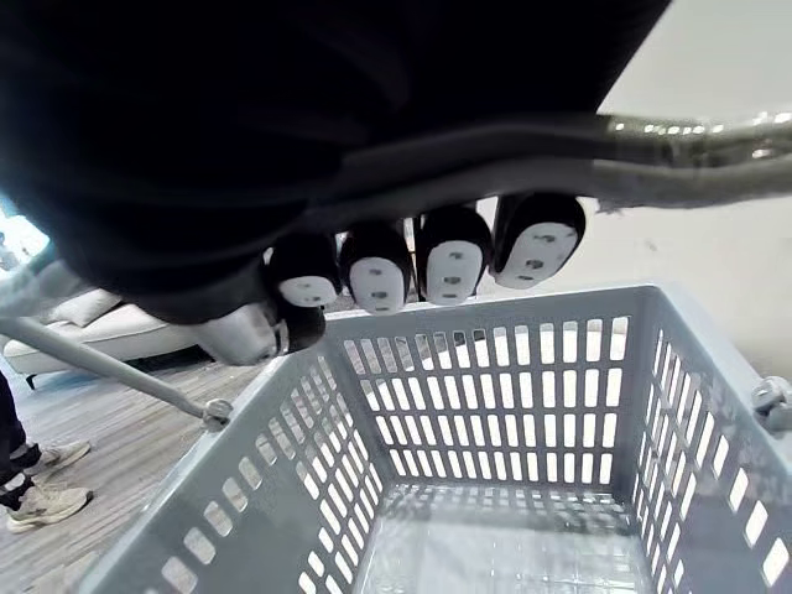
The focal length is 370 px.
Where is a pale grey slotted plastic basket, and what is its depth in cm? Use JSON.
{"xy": [567, 442], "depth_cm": 31.2}
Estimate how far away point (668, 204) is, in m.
0.074
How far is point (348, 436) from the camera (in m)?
0.301
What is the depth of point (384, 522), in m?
0.338
